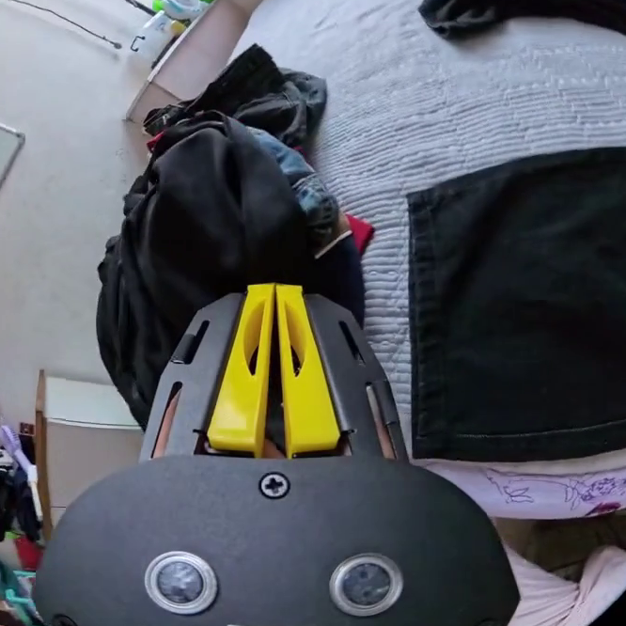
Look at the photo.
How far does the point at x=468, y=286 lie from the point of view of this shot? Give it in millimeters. 241mm
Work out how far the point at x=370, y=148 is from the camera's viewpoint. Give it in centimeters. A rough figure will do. 35cm
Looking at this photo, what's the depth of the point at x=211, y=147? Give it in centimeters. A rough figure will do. 20cm
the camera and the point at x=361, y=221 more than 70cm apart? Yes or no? No
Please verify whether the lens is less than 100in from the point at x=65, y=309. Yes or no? Yes
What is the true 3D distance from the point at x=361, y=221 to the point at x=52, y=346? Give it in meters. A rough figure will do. 1.65m
